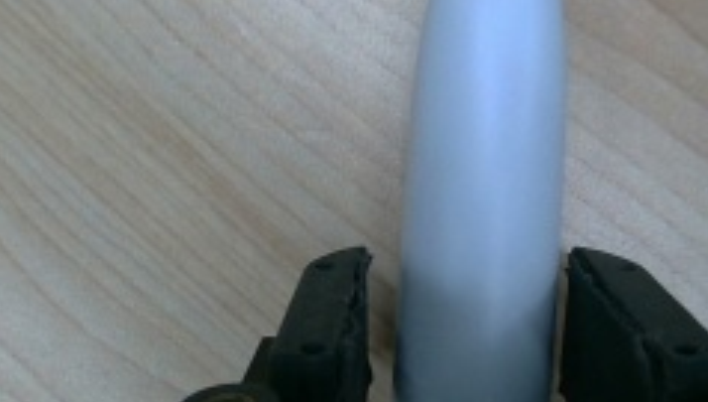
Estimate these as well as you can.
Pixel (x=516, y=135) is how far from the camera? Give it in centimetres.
7.9 cm.
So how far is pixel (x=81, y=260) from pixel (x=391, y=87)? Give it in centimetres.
6.4 cm.
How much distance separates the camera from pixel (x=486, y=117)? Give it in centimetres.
7.9 cm.
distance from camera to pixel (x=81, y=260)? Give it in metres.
0.121 m.
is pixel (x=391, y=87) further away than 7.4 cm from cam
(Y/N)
Y.
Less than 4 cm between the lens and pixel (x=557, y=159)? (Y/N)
N.
